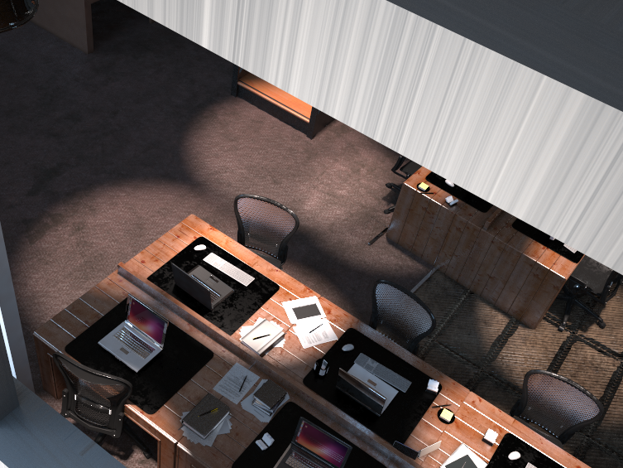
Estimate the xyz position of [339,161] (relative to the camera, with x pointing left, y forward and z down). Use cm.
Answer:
(-32, 838, -82)

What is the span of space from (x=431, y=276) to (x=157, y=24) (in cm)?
518

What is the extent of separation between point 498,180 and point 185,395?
4986mm

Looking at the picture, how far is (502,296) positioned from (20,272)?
4475mm

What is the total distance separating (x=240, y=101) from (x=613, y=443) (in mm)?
5504

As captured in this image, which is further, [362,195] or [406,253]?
[362,195]

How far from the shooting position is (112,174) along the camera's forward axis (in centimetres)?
762

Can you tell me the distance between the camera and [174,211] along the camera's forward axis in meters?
7.38

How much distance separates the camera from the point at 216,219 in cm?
739

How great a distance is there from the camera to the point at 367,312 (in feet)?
22.4

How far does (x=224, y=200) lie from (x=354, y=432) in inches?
131

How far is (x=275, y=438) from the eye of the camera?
492cm

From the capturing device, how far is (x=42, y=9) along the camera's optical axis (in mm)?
9111

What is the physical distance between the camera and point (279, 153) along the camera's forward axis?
8.30 m

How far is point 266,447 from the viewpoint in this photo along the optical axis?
4.84 m

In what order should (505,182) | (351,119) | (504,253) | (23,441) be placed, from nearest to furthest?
(505,182), (351,119), (23,441), (504,253)

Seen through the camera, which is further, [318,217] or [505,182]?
[318,217]

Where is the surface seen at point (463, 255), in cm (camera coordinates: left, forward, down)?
(-147, 710, 21)

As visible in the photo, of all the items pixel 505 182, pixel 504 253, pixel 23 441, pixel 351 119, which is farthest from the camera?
pixel 504 253

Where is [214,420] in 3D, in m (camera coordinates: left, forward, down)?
(0.65, 4.89, 1.26)

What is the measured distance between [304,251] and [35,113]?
3437mm

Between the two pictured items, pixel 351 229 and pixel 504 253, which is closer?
pixel 504 253

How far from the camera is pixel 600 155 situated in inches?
10.4
